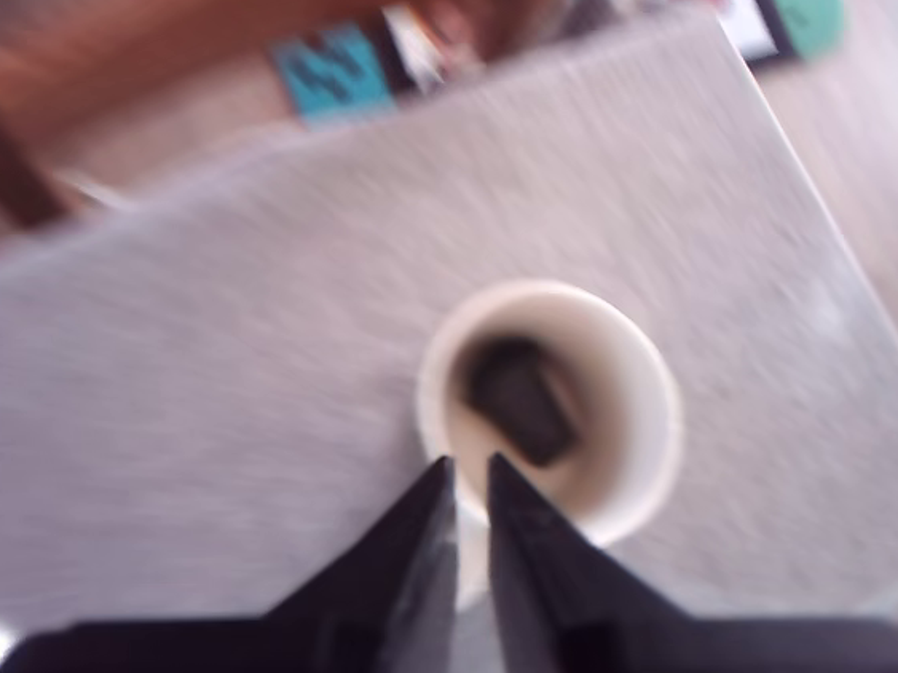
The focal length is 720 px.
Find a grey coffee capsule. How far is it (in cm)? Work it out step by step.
Pixel: (519, 397)
Endpoints: (490, 343), (542, 464)
Span in pixels = sqrt((542 - 490)^2 + (464 - 343)^2) = 132 px
Physical span: about 5.5 cm
Depth = focal length * physical span / span in pixels = 720 * 5.5 / 132 = 30.0 cm
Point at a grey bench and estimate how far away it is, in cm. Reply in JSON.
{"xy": [166, 391], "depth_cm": 28.4}
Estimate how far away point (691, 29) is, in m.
0.367
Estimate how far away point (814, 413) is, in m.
0.334
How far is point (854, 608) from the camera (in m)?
0.307
